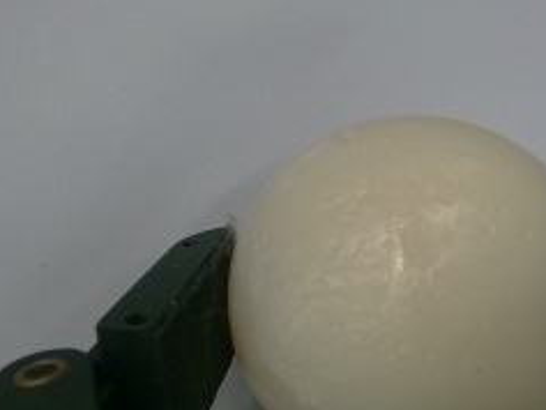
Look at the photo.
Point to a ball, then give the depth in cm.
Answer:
(x=420, y=300), 6.8 centimetres
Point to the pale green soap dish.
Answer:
Not in the image
